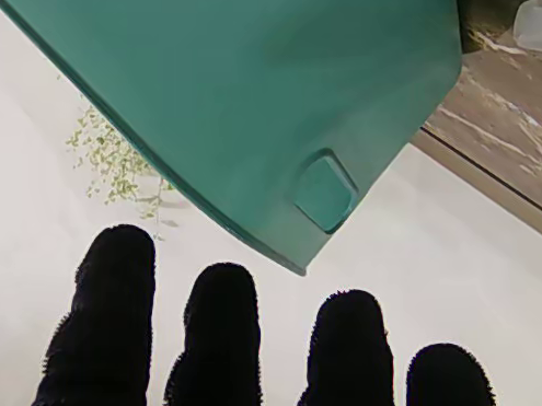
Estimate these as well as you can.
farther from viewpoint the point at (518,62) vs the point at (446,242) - The point at (446,242).
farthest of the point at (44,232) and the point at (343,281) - The point at (44,232).
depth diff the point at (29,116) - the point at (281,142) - 54.0 cm.
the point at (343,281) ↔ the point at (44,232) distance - 37.3 cm.
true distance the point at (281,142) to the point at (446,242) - 36.6 cm.
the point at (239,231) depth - 24.7 cm.
